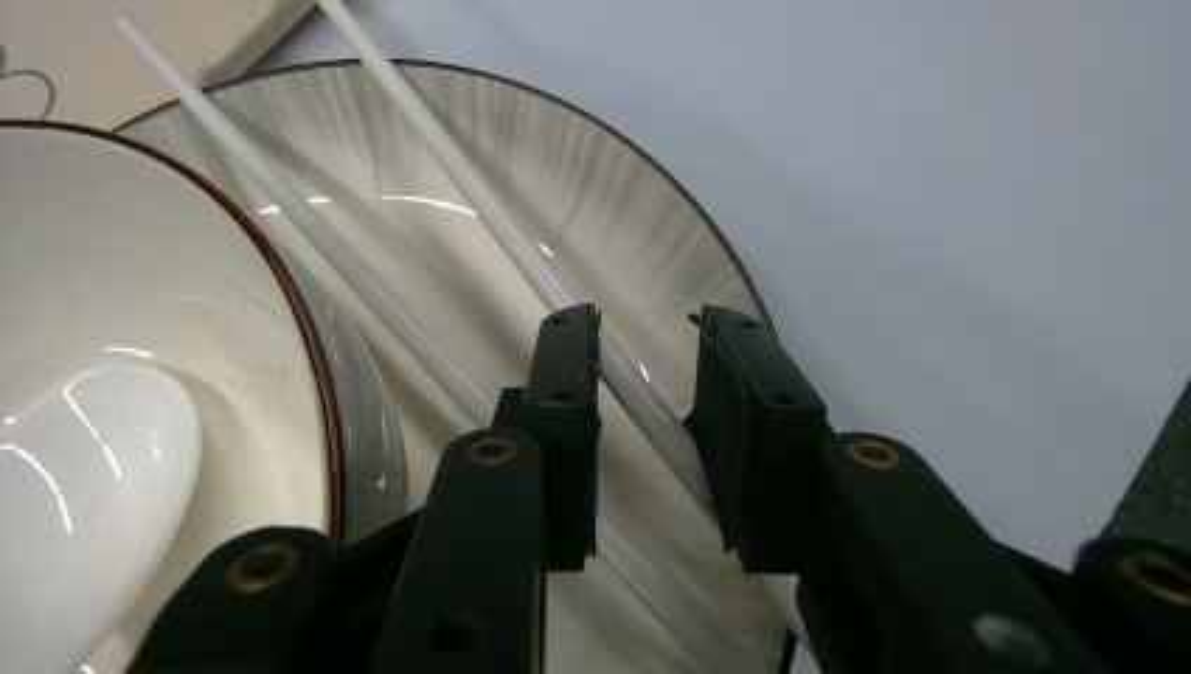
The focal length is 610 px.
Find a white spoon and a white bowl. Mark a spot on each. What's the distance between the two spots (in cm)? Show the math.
White spoon: at (102, 445), depth ≈ 13.2 cm
White bowl: at (627, 231), depth ≈ 13.3 cm
Difference in the image plane ≈ 12.3 cm
Depth difference = 13.3 - 13.2 = 0.1 cm
Straight-line distance = √(difference in the image plane² + depth difference²) = √(12.3² + 0.1²) = 12.3 cm
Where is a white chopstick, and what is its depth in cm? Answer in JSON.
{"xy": [613, 540], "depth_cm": 12.3}
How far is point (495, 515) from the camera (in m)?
0.06
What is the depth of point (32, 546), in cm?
12.8
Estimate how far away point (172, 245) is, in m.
0.10
